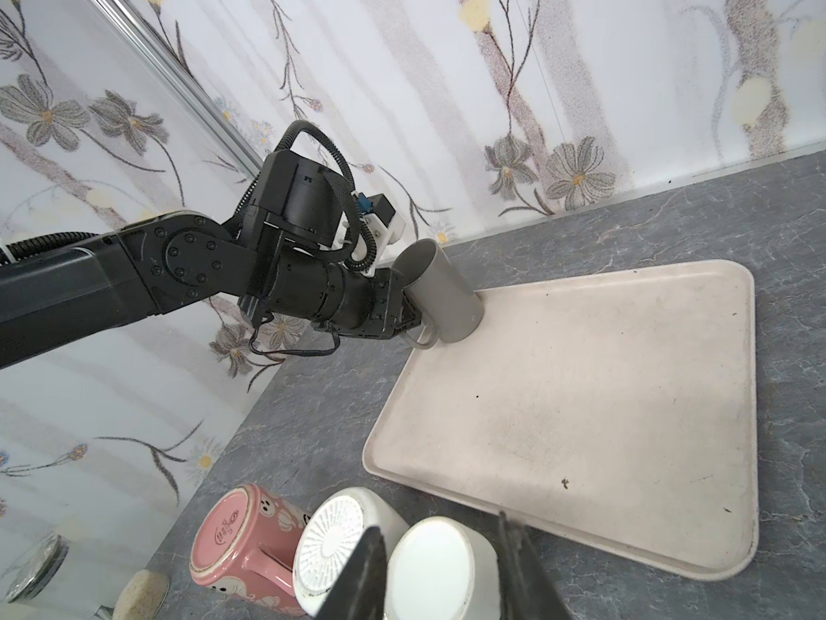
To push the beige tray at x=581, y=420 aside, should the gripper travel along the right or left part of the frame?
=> Right.
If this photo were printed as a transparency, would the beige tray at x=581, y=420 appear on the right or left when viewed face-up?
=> Right.
